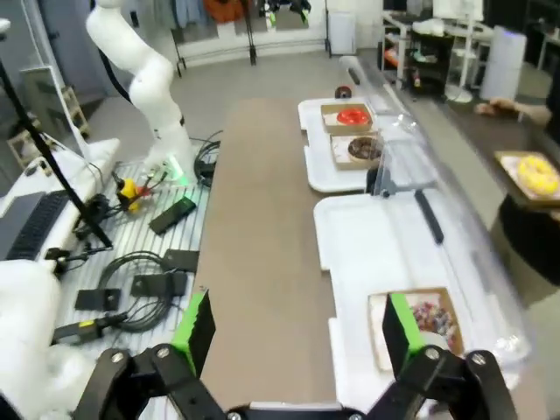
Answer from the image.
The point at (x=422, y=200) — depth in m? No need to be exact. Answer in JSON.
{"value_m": 0.40}
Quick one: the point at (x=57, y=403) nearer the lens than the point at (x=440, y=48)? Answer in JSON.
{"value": true}
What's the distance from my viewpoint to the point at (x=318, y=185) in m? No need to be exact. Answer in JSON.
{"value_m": 0.70}
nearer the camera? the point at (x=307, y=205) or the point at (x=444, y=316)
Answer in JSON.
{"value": "point at (x=444, y=316)"}
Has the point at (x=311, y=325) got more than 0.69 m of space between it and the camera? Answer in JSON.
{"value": false}
